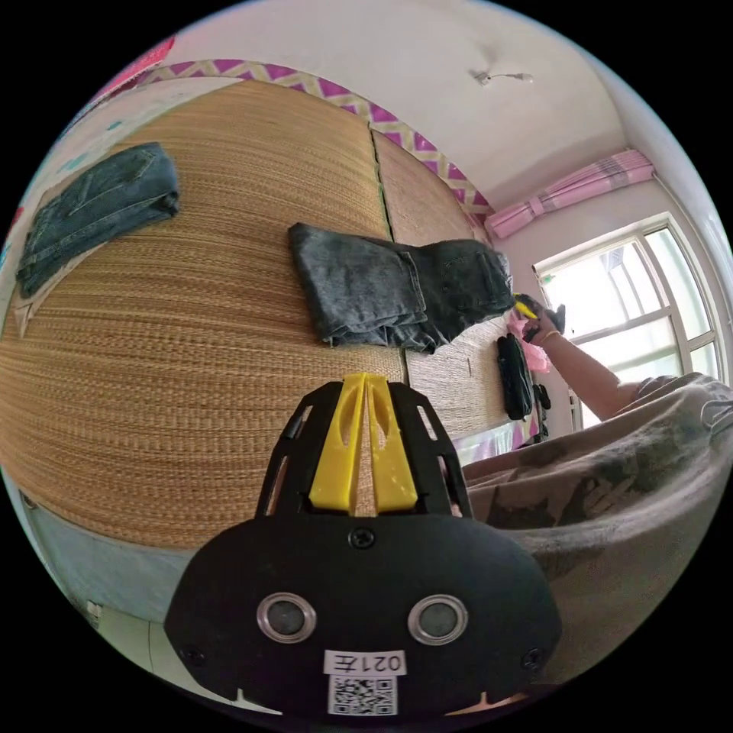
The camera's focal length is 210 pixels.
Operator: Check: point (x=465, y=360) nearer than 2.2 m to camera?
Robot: yes
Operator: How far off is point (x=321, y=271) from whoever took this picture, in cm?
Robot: approximately 46.4 cm
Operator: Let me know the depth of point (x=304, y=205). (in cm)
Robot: approximately 51.2 cm
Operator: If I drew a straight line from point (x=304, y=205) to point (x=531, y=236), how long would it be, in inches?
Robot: approximately 111.9 in
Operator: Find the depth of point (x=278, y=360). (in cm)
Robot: approximately 39.9 cm
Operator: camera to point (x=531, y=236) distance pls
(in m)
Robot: approximately 1.872 m
